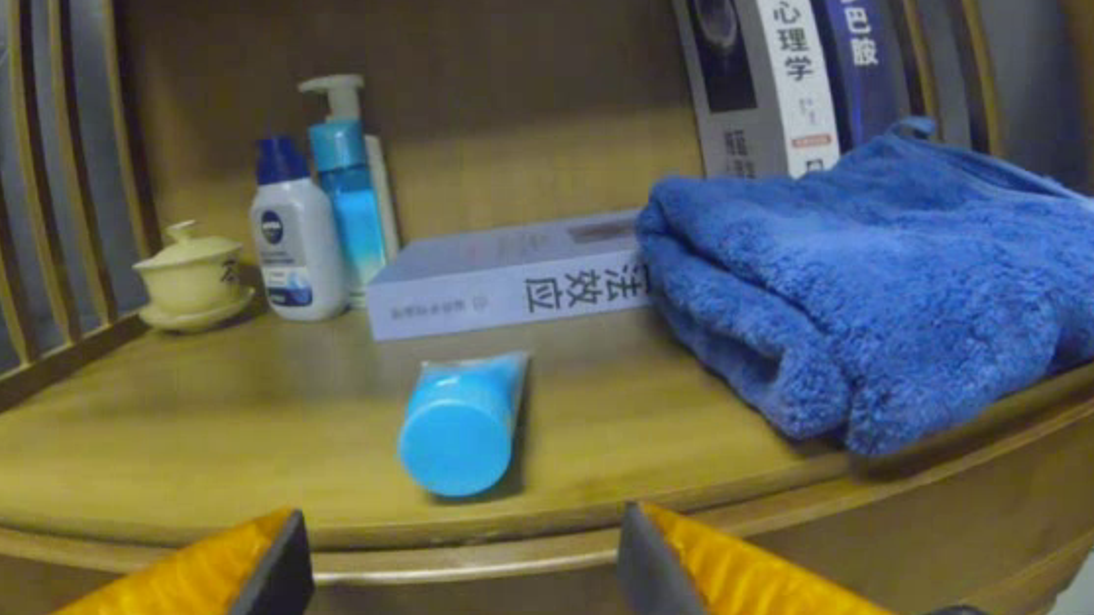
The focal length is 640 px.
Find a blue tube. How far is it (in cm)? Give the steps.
Position in the image: (462, 421)
Edges: (403, 420), (522, 430)
Apparent size = √((522 - 403)² + (430 - 420)²) = 119 px
True size ≈ 3.2 cm
Depth = focal length × true size / apparent size = 640 × 3.2 / 119 = 17.2 cm
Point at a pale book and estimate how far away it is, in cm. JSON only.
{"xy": [509, 278], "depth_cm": 33.4}
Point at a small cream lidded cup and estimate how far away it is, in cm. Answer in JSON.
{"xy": [187, 278], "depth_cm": 41.5}
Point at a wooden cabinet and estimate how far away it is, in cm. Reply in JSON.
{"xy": [971, 503], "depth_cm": 13.8}
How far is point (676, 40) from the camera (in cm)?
46.4
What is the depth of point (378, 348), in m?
0.332
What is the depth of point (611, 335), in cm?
29.3
